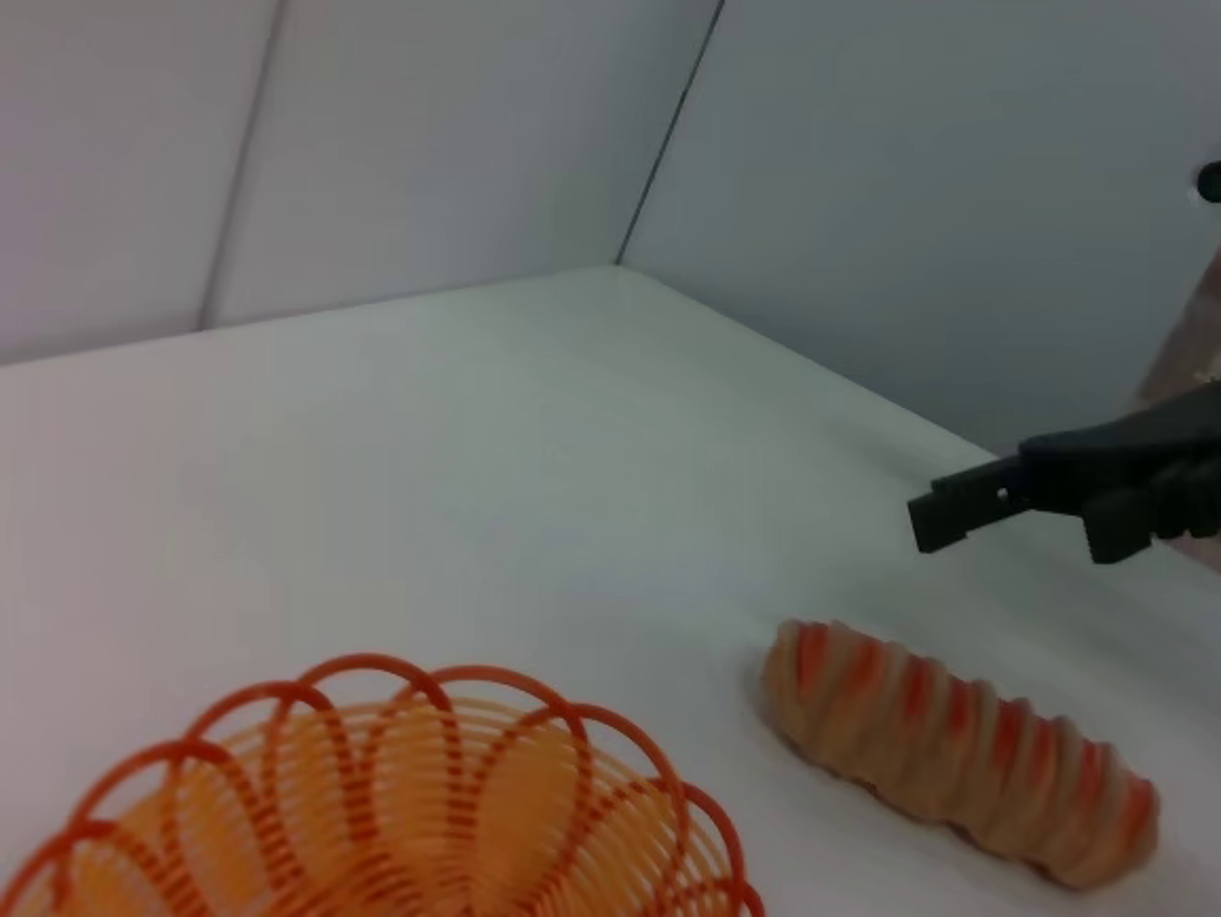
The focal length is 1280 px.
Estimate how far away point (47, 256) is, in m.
0.472
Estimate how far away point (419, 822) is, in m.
0.307
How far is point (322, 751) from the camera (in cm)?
29.7
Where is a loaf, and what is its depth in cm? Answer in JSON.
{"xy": [955, 749], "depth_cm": 41.3}
